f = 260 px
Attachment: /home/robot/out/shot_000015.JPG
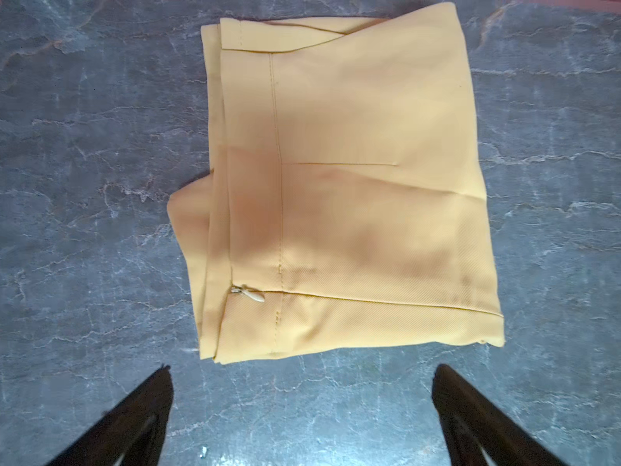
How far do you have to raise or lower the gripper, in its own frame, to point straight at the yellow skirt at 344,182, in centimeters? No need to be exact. up: 3
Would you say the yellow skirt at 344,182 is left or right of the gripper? right
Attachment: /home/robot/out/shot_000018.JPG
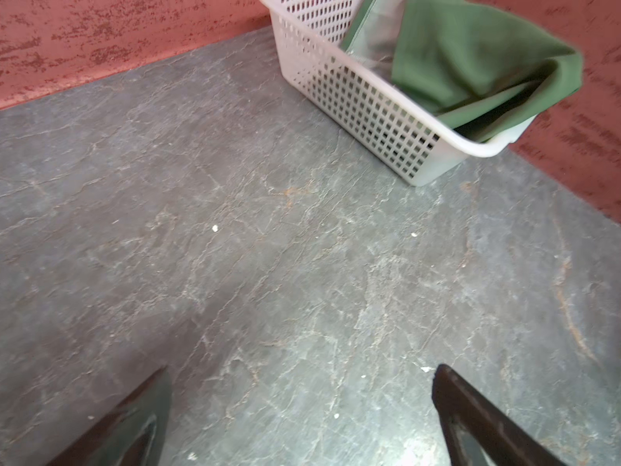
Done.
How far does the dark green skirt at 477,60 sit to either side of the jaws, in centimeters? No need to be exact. right: 24
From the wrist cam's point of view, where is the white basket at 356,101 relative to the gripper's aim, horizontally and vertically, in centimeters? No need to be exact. right: 7, then up: 8
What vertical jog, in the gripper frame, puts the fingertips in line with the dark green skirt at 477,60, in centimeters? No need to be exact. up: 12
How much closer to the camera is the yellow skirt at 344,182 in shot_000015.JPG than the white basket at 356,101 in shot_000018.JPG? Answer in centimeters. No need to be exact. 14
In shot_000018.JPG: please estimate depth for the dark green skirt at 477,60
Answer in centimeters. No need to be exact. 36
